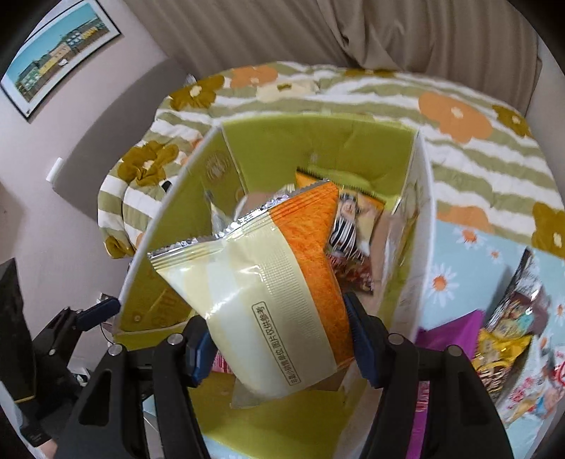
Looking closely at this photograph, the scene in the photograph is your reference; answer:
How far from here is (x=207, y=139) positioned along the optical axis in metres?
0.247

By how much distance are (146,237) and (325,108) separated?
72.9 centimetres

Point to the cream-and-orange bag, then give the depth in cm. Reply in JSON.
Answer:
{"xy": [275, 282], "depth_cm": 8.4}

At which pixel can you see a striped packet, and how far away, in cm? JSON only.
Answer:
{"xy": [350, 230], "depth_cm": 20.3}

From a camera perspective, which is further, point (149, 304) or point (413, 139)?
point (149, 304)

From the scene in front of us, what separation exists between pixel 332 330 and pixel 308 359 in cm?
1.7

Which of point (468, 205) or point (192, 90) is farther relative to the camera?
point (192, 90)

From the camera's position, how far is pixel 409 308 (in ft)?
0.405

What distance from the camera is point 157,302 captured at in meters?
0.226

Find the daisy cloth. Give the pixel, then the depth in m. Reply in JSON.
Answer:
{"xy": [459, 268], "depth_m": 0.208}

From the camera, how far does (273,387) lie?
84 mm

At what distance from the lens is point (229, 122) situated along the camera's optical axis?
0.249 metres

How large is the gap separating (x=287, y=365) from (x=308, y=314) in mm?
25

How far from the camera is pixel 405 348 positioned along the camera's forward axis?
0.213 ft

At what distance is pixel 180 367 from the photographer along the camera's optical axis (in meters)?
0.063

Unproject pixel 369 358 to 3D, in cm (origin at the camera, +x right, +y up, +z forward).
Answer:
(3.3, -4.5, 7.0)

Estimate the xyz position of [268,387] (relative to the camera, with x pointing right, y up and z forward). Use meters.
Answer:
(-0.007, -0.067, 0.084)

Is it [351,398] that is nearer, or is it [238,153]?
[351,398]

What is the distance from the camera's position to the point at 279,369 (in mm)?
82

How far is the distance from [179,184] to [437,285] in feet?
1.090
